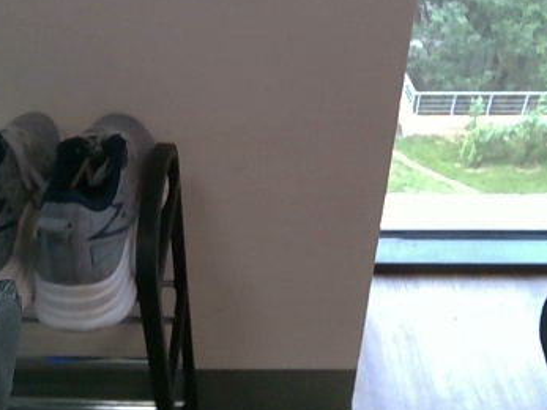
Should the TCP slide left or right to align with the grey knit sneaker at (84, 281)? left
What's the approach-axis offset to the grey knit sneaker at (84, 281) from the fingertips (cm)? roughly 28.0 cm
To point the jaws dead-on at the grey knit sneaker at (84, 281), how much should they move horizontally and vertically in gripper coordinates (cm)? left by 11.7 cm, down by 23.8 cm
